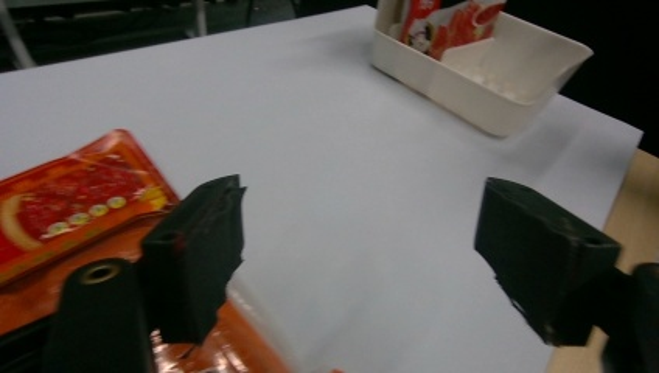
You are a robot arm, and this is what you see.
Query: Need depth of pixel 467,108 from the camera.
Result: 39.1 cm
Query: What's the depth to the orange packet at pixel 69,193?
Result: 22.5 cm
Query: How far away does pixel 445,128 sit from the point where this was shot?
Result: 38.8 cm
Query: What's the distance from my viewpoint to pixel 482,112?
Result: 37.9 cm
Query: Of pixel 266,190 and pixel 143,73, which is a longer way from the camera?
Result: Pixel 143,73
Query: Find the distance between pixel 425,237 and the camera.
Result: 26.7 cm
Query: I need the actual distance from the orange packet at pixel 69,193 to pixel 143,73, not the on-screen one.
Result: 19.4 cm
